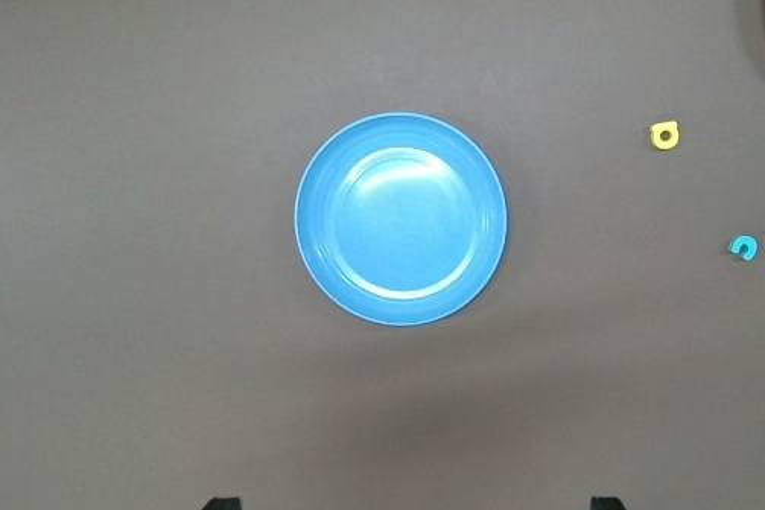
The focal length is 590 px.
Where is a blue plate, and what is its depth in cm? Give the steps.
Pixel: (400, 212)
Edge pixels: (400, 113), (400, 325)
Span in the image = 325 − 113 = 212 px
True span ≈ 19.7 cm
Distance = focal length × true span ÷ span in the image = 590 × 19.7 ÷ 212 = 54.8 cm
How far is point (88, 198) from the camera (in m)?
0.56
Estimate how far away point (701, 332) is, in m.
0.60
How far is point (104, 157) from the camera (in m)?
0.56
